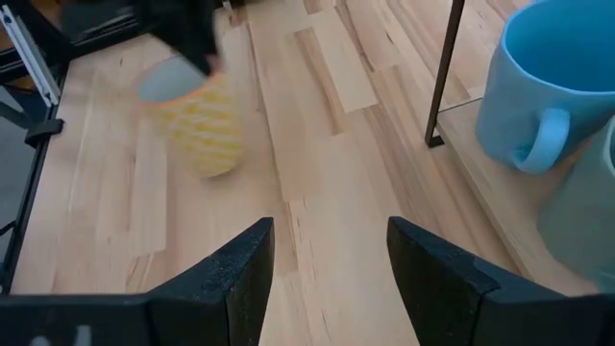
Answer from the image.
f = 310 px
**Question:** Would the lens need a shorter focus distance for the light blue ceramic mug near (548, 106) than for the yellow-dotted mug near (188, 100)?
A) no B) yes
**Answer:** B) yes

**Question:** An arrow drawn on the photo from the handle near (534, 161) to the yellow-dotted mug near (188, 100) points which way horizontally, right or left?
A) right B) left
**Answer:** B) left

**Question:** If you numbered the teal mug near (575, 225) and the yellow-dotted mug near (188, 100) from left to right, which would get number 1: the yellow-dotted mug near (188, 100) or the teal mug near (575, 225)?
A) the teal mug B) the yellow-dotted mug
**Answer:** B) the yellow-dotted mug

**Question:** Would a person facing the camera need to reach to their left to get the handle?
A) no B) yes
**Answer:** B) yes

